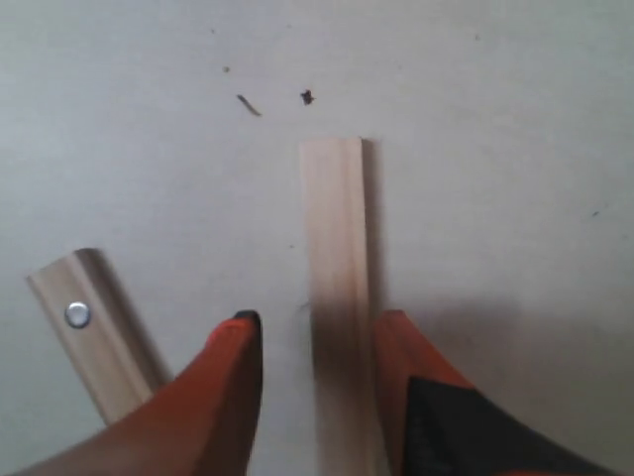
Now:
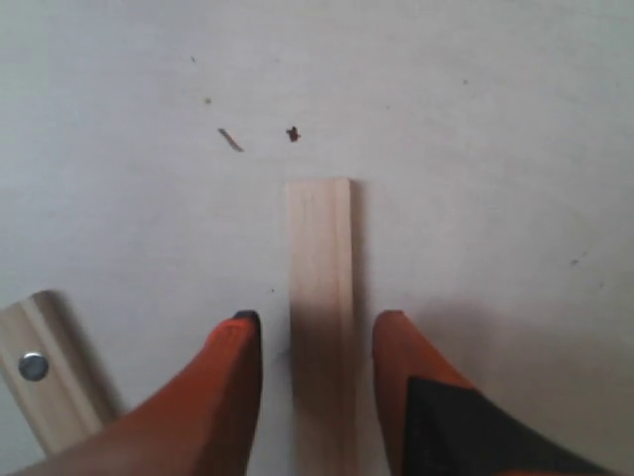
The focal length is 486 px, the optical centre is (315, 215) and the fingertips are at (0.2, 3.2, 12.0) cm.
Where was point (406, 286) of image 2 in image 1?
[421, 253]
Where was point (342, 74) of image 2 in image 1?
[353, 35]
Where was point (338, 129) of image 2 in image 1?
[350, 90]
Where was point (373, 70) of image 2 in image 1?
[384, 29]
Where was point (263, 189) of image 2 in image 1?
[279, 152]
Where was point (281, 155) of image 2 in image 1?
[296, 117]
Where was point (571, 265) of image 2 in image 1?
[591, 217]
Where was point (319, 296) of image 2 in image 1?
[335, 254]
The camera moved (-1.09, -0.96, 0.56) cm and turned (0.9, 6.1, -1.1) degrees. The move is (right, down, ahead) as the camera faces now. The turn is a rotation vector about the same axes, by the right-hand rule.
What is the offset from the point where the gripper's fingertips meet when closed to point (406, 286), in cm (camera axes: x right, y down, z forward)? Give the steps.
In image 1: (421, 253)
Lens distortion: small
Corrected for the turn = (421, 253) rotated by (-0.9, -6.1, 1.1) degrees = (367, 261)
Disparity in x = 367 - 406 = -39 px
Pixels from centre = 367 - 315 = 52 px
Depth = (focal length · move right - pixels from centre · move ahead) / disparity = (486 · (-1.09) - 52 · 0.56) / (-39) = (-529.74 - 29.12) / (-39) = -558.86 / (-39) = 14.3 cm
Right of the camera = (x - centre x) · depth / focal length = (406 - 315) · 14.3 / 486 = 2.7 cm
Down from the camera = (y - centre y) · depth / focal length = (286 - 215) · 14.3 / 486 = 2.1 cm
From the fingertips = (right, down, depth) - fingertips = (2.7, 2.1, 14.3) - (0.2, 3.2, 12.0) = (2.5, -1.1, 2.3) cm
Would the fingertips close on that exact spot? no
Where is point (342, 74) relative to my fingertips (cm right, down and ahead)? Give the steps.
In image 1: (353, 35)
Lens distortion: small
Corrected for the turn = (353, 35) rotated by (-0.9, -6.1, 1.1) degrees = (304, 44)
Disparity in x = 304 - 342 = -38 px
Pixels from centre = 304 - 315 = -11 px
Depth = (focal length · move right - pixels from centre · move ahead) / disparity = (486 · (-1.09) - (-11) · 0.56) / (-38) = (-529.74 - (-6.16)) / (-38) = -523.58 / (-38) = 13.8 cm
Right of the camera = (x - centre x) · depth / focal length = (342 - 315) · 13.8 / 486 = 0.8 cm
Down from the camera = (y - centre y) · depth / focal length = (74 - 215) · 13.8 / 486 = -4.0 cm
From the fingertips = (right, down, depth) - fingertips = (0.8, -4.0, 13.8) - (0.2, 3.2, 12.0) = (0.6, -7.2, 1.8) cm
Would the fingertips close on that exact spot? no
